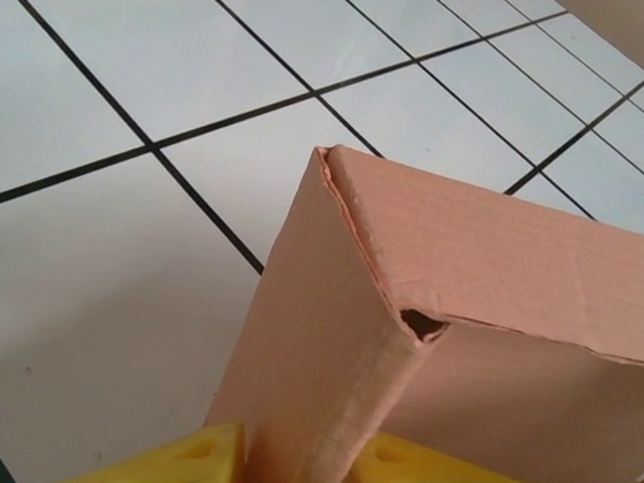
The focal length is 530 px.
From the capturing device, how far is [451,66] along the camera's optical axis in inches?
14.05

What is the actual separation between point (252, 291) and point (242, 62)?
0.436ft

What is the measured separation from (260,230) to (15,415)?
103mm

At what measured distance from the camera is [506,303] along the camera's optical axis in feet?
0.266

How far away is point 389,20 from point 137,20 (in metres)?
0.178

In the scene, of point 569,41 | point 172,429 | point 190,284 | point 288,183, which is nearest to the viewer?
point 172,429

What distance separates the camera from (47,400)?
0.134 metres

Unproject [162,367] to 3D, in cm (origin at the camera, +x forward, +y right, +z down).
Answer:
(15.3, -4.7, 3.7)

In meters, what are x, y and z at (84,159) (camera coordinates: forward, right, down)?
(0.186, -0.086, -0.030)

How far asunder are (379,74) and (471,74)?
84 mm

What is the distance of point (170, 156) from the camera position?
0.205 metres

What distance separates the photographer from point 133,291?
164mm

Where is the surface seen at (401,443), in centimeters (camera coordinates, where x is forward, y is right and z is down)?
(8.2, 1.2, 3.1)

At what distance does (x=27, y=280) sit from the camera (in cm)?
15.1

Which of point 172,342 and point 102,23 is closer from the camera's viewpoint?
point 172,342

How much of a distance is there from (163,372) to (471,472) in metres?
0.104

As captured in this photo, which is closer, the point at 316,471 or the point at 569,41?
the point at 316,471

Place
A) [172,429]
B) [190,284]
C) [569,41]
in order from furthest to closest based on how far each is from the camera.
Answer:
[569,41] → [190,284] → [172,429]

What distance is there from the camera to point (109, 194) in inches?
7.18

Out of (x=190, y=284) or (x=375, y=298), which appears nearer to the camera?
(x=375, y=298)

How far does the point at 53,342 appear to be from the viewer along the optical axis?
0.144 m

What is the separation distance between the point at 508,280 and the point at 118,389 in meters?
0.109

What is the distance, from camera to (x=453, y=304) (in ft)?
0.244
